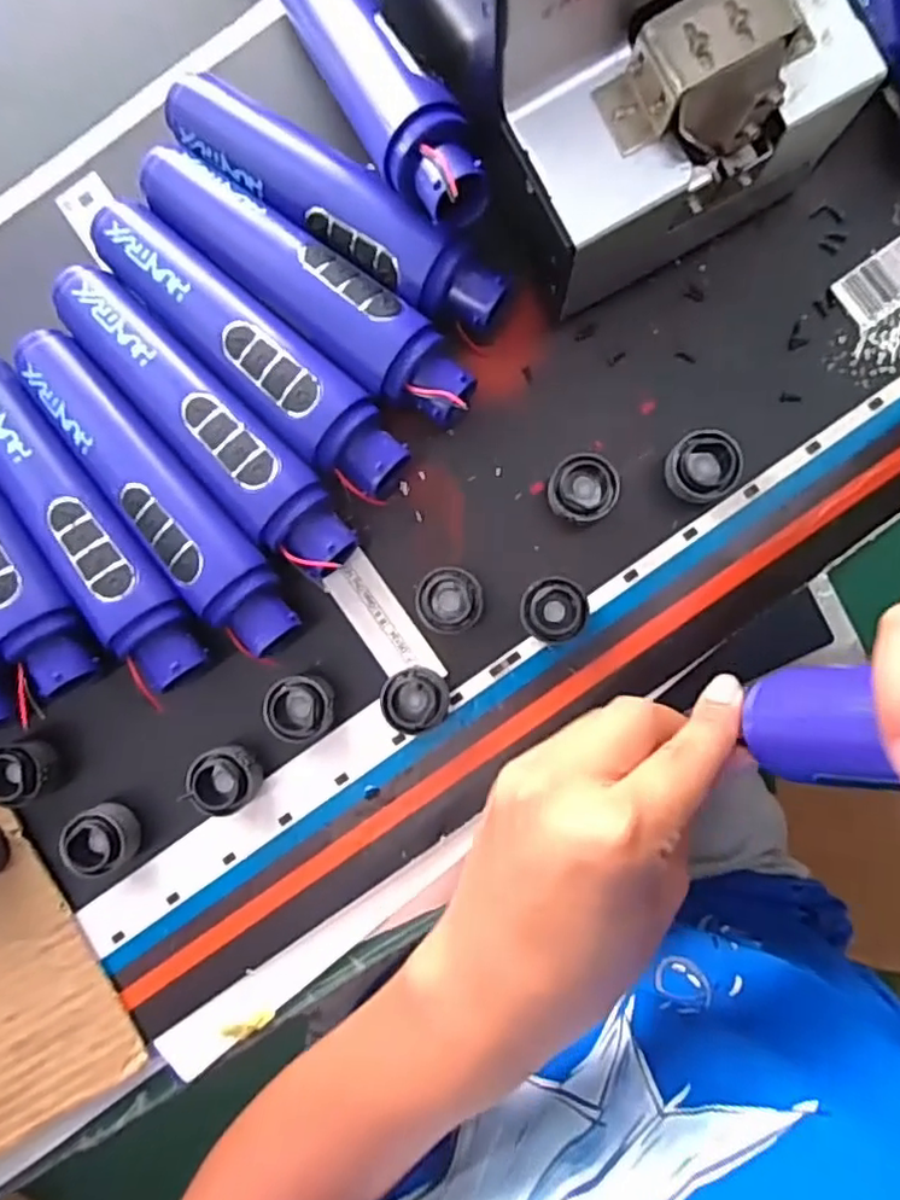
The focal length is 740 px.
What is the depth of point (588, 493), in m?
0.316
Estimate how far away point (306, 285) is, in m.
0.311
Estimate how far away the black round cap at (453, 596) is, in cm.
33.3
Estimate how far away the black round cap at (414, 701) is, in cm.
33.4
